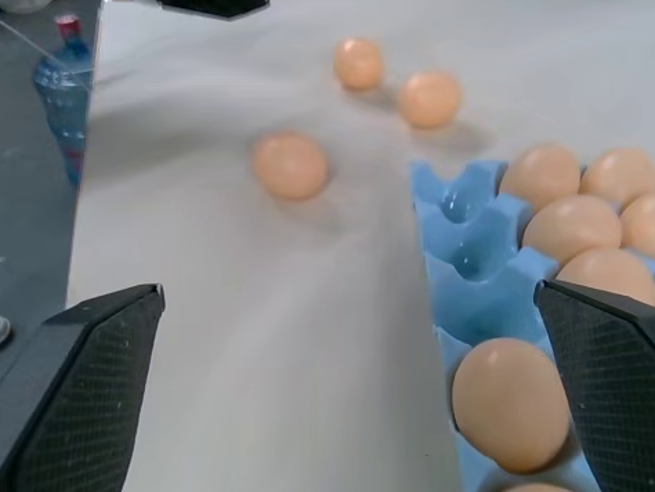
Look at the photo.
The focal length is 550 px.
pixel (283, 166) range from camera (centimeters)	33.4
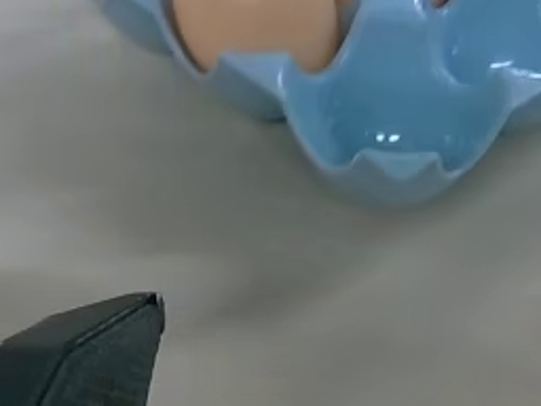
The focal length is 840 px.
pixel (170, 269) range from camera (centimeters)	19.5
